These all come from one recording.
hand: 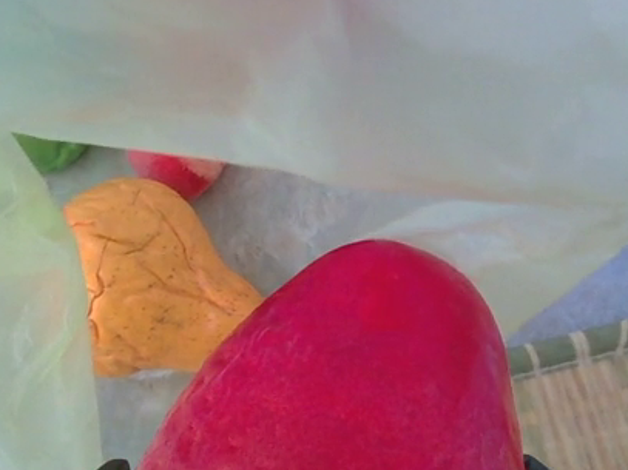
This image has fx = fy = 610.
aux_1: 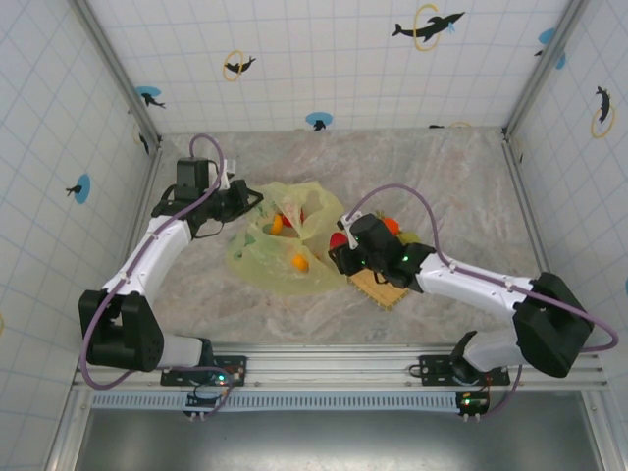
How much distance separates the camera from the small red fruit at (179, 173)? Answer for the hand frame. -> 241 mm
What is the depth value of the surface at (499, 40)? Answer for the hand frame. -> 222 mm
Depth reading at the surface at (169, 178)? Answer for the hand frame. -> 240 mm
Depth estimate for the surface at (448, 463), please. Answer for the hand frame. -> 75 mm
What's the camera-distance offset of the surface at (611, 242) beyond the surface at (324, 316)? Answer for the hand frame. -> 125 mm
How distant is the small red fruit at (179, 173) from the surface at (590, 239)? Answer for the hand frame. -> 155 mm
